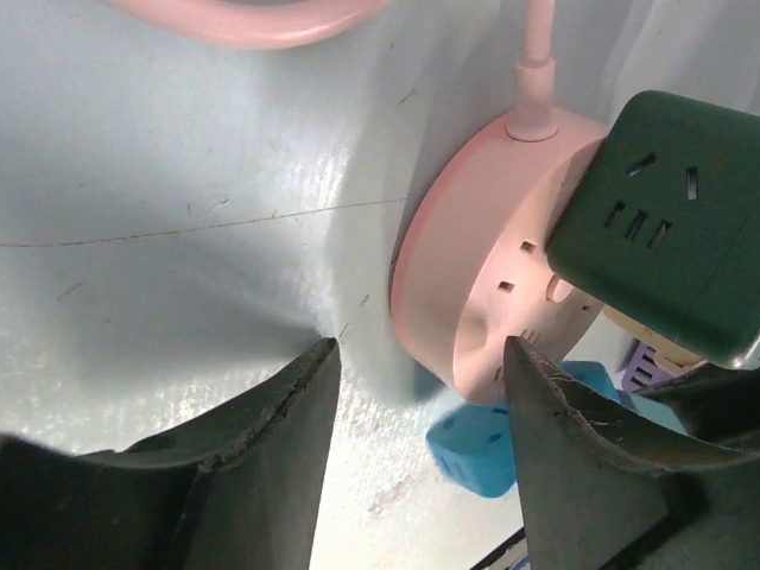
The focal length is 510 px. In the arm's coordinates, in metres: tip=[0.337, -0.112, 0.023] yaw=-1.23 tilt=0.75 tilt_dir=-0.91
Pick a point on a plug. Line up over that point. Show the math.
Plug: pixel (708, 220)
Spot straight below the gripper: (419, 346)
Error right in the picture: about 0.050 m
Error up in the picture: about 0.044 m
Picture right, in the arm's axes = (cos(yaw), sin(yaw)) = (cos(-1.23), sin(-1.23)) = (0.334, -0.942)
Picture up, in the arm's axes = (-sin(yaw), cos(yaw)) = (0.942, 0.334)
Move = error right * picture right + error up * picture up = 0.050 * (0.334, -0.942) + 0.044 * (0.942, 0.334) = (0.058, -0.032) m
Goal = tip + move = (0.337, -0.112) + (0.058, -0.032) = (0.395, -0.144) m
Length of the move = sqrt(0.058^2 + (-0.032)^2) = 0.066 m
Lined up before the move (within 0.02 m)? 0.066 >= 0.02, so no
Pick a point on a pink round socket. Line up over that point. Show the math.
Pink round socket: pixel (481, 293)
Spot straight below the gripper: (419, 346)
Error right in the picture: about 0.013 m
Error up in the picture: about 0.020 m
Picture right, in the arm's axes = (cos(yaw), sin(yaw)) = (cos(-1.23), sin(-1.23)) = (0.334, -0.942)
Picture up, in the arm's axes = (-sin(yaw), cos(yaw)) = (0.942, 0.334)
Move = error right * picture right + error up * picture up = 0.013 * (0.334, -0.942) + 0.020 * (0.942, 0.334) = (0.023, -0.006) m
Goal = tip + move = (0.337, -0.112) + (0.023, -0.006) = (0.360, -0.118) m
Length of the move = sqrt(0.023^2 + (-0.006)^2) = 0.024 m
Lined up before the move (within 0.02 m)? 0.024 >= 0.02, so no
